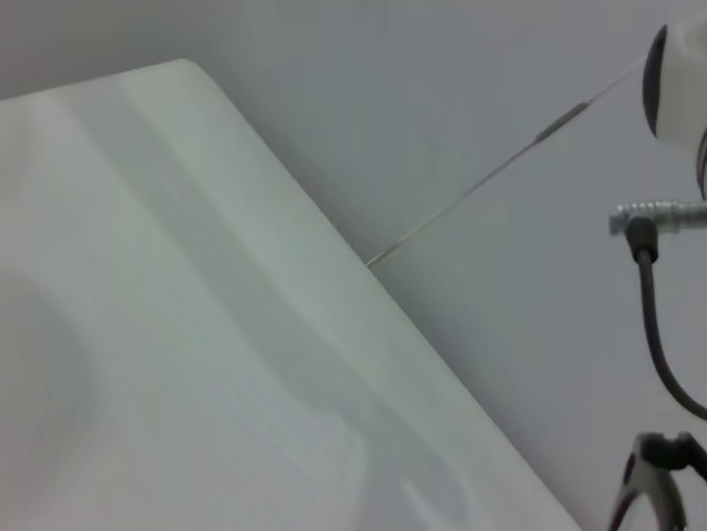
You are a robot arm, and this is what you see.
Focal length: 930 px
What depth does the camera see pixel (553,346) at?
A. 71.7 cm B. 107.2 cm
A
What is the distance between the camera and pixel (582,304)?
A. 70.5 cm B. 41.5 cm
A
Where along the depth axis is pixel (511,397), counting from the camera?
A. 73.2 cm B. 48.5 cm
A
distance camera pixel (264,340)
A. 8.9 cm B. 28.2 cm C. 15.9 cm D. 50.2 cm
D
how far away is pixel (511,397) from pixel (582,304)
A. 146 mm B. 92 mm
B
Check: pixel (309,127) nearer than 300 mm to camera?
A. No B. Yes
A
